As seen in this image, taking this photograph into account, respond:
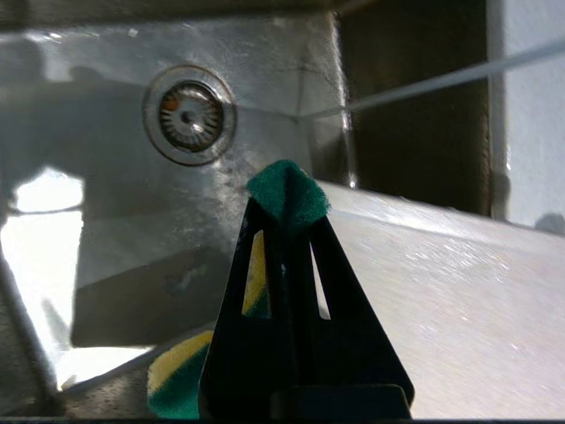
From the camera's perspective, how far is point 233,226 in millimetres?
520

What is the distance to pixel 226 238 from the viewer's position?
514 mm

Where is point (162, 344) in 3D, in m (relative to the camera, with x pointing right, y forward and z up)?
(-0.148, 0.455, -0.162)

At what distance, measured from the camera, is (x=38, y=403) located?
369 millimetres

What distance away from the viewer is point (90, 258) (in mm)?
415

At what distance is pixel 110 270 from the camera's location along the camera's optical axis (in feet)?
1.403

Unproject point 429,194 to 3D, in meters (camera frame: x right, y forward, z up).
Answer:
(0.192, 0.521, 0.023)

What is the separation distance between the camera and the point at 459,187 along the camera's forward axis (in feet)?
1.582

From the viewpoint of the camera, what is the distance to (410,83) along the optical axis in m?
0.501

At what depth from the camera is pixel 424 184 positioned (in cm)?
52.4

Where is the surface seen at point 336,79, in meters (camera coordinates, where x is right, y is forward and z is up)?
(0.079, 0.587, 0.199)

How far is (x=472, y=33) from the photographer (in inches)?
16.82
